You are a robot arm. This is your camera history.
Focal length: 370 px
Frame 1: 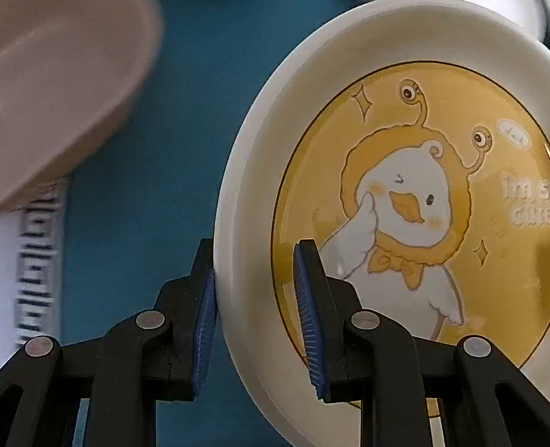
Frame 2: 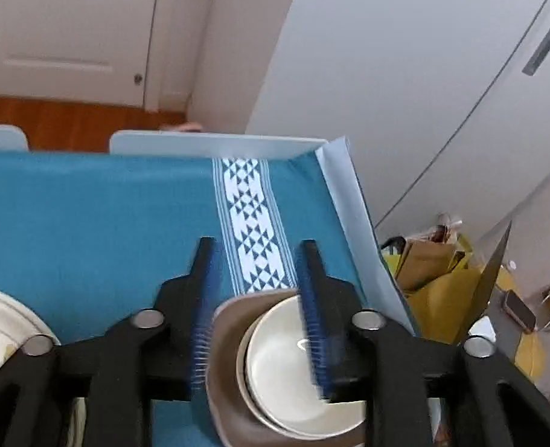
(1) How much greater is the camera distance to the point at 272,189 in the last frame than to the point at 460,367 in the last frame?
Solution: Roughly 389mm.
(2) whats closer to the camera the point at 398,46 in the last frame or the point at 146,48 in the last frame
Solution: The point at 398,46 in the last frame is in front.
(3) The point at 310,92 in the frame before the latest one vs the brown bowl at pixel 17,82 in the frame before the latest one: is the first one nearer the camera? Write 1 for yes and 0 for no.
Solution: 1
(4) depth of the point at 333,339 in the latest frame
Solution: It's 81mm away.
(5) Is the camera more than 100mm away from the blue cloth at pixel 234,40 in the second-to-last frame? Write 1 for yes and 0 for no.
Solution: 1
